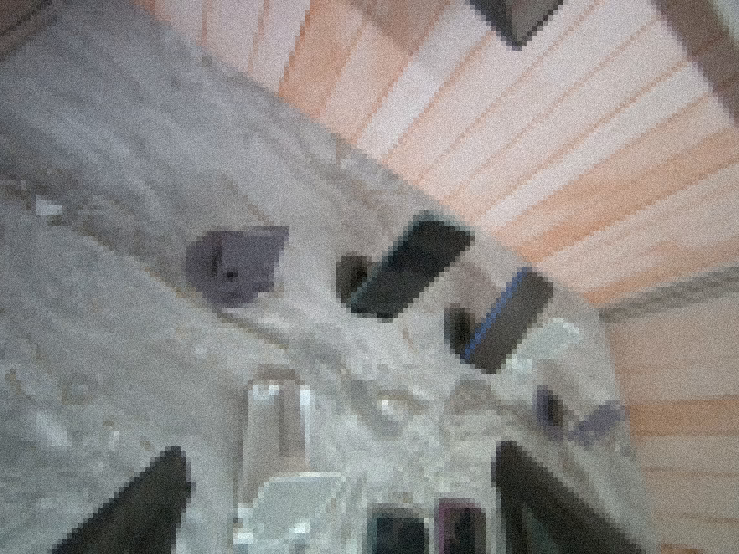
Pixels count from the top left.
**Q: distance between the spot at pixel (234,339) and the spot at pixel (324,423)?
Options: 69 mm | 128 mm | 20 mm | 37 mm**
128 mm

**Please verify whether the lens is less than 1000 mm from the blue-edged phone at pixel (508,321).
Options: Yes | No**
Yes

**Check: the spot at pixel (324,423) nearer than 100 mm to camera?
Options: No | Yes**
No

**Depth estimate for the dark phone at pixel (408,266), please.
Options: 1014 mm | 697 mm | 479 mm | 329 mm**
329 mm

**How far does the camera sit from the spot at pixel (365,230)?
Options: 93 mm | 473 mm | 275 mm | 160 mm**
473 mm

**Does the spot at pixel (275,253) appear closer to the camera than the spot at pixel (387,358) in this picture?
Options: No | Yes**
Yes

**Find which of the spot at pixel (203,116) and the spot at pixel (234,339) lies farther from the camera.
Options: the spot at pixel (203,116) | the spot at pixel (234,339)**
the spot at pixel (203,116)

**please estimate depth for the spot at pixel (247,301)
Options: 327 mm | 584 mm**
327 mm

